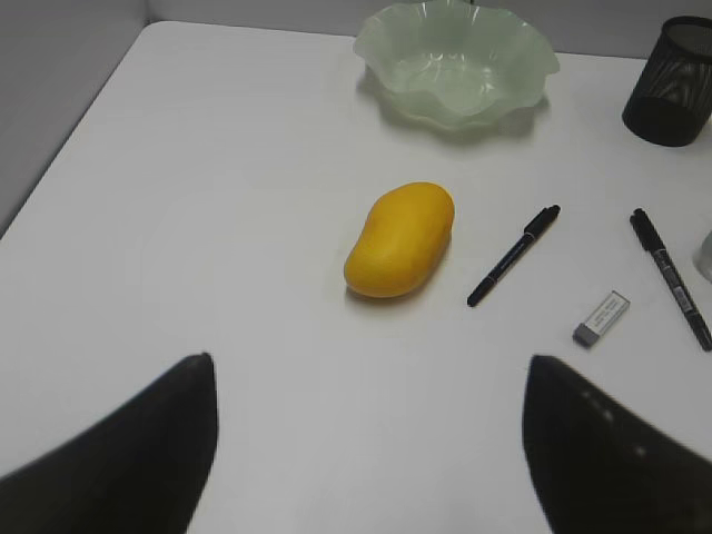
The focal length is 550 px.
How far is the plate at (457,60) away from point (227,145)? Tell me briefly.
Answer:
distance from the plate at (457,60) to point (227,145) is roughly 11.4 inches
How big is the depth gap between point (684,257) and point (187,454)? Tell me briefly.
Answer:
Along the optical axis, point (684,257) is offset behind point (187,454) by 14.5 inches.
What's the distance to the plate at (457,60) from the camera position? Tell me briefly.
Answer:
Measured from the camera, the plate at (457,60) is 25.1 inches away.
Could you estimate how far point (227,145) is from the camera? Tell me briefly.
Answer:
The distance between the lens and point (227,145) is 21.0 inches.
